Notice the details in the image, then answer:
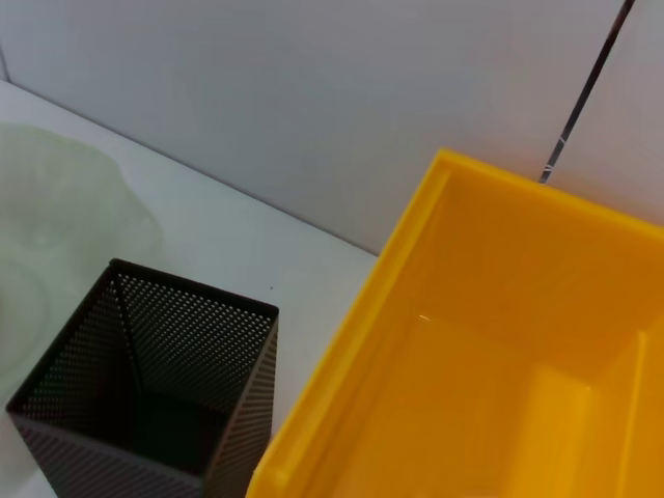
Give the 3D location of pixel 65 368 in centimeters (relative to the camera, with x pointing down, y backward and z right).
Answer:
(4.4, -23.5, -10.1)

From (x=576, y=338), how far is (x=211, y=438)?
0.667 ft

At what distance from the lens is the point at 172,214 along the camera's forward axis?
42.5cm

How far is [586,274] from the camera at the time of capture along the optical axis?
0.318 m

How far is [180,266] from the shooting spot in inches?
15.55

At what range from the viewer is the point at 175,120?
42.7cm

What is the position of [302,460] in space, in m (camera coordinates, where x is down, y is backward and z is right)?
(0.072, -0.215, -0.012)

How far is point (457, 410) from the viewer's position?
34.7cm

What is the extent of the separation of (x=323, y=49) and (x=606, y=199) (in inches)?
6.40

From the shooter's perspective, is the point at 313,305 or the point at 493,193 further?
the point at 313,305

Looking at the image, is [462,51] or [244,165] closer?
[462,51]

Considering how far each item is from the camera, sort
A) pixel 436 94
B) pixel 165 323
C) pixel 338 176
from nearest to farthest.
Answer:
pixel 165 323 < pixel 436 94 < pixel 338 176

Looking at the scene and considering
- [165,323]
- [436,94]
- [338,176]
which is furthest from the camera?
[338,176]

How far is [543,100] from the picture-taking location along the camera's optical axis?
0.294 meters

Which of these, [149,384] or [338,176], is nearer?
[149,384]

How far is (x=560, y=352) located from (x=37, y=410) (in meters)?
0.270

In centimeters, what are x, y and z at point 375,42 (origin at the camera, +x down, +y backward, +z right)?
(-10.4, -31.6, 1.8)

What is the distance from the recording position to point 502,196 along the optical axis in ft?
1.015

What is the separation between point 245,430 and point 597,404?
0.206 m

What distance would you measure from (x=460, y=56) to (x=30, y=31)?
31.4cm

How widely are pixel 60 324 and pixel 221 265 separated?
0.321 feet

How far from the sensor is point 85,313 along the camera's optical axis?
0.787 feet

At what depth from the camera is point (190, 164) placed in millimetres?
453
